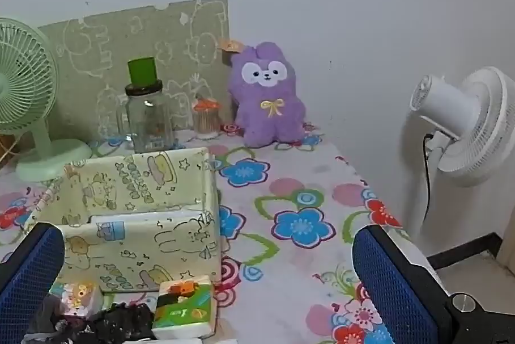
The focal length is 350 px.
Suppose this picture is shown in a mirrored, selfie-style preview. Does the purple plush rabbit appear on the right or left side of the green cap at (142, 70)?
Left.
Suppose the green desk fan and the purple plush rabbit swapped spots. In the image, which side of the green desk fan would the purple plush rabbit then be on: left or right?
Left.
Hooking the green cap at (142, 70) and towing it leftward across the picture would take it which way, toward the centre or away from the centre?
Away from the centre.
One statement says the cartoon-printed fabric box at (120, 254) is right of the image centre; another says it is left. Which should be rejected, the second or the first?
The first.
